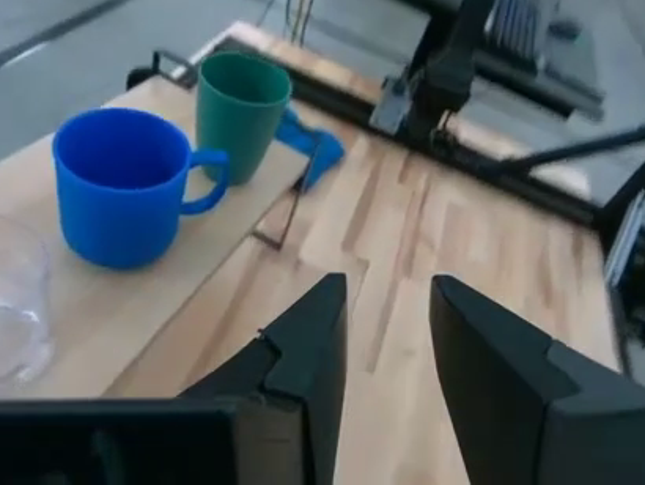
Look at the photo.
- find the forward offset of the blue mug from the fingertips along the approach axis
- 275 mm.
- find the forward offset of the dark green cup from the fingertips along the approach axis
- 378 mm.
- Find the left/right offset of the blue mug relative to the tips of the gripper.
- 176 mm left.
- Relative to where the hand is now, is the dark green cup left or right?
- Left.
